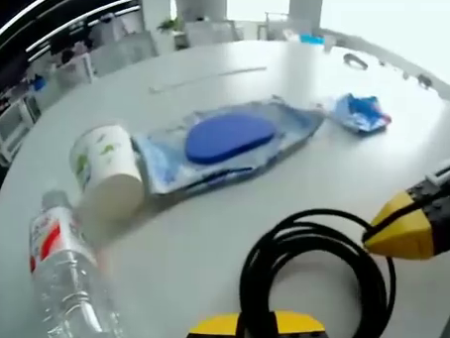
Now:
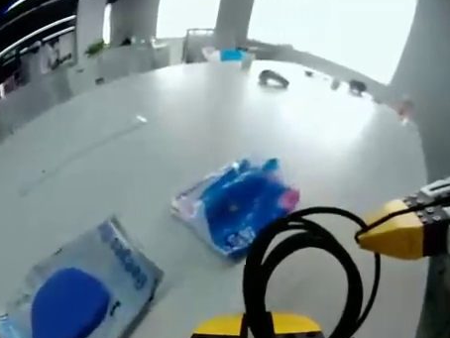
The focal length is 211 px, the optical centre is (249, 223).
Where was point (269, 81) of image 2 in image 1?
[351, 62]
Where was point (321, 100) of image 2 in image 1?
[395, 83]
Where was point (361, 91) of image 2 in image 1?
[428, 86]
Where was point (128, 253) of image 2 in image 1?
[294, 110]
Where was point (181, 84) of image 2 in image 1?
[280, 52]
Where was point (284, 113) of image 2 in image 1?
[369, 83]
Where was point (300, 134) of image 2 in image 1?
[383, 97]
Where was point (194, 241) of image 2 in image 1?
[331, 123]
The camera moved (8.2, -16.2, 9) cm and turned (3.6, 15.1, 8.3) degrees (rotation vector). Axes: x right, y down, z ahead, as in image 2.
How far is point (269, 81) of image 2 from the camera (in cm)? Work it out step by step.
In image 1: (351, 62)
Lens distortion: too large to triangulate
Depth by eye ≈ 70.4 cm
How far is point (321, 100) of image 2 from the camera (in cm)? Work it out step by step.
In image 1: (395, 83)
Lens distortion: too large to triangulate
Depth by eye ≈ 65.6 cm
